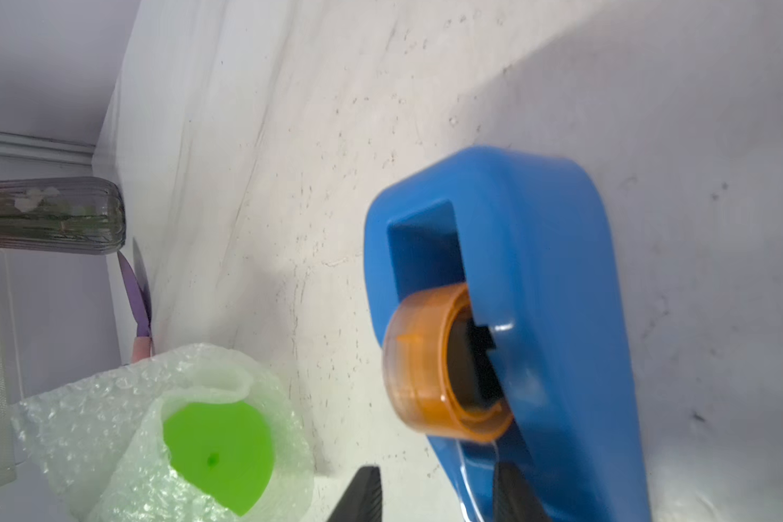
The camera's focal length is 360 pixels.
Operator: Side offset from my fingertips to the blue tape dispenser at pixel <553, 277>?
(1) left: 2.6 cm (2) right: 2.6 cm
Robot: 2
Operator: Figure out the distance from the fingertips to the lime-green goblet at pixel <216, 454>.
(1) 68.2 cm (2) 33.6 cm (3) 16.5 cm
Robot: 3
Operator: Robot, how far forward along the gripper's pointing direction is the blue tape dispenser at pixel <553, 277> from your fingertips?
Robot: 0.9 cm
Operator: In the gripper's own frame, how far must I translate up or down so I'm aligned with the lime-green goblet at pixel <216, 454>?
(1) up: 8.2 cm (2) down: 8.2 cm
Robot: 2
